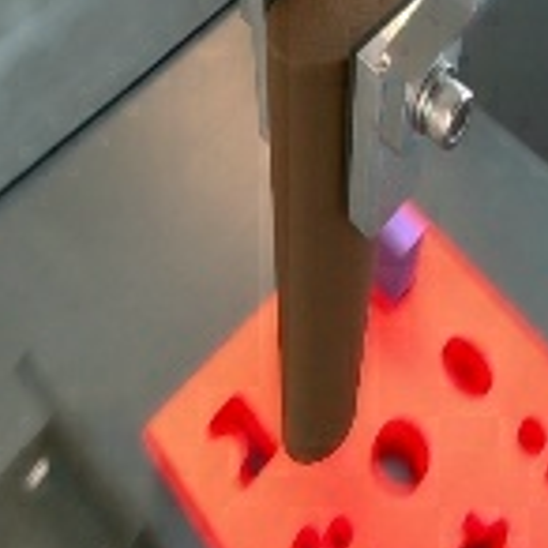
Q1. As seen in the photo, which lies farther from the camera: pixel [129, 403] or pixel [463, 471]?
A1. pixel [129, 403]

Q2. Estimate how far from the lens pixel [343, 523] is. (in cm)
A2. ~35.7 centimetres

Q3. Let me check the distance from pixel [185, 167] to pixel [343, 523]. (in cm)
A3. ~28.4 centimetres

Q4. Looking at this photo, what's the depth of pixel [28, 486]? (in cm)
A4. ~41.2 centimetres

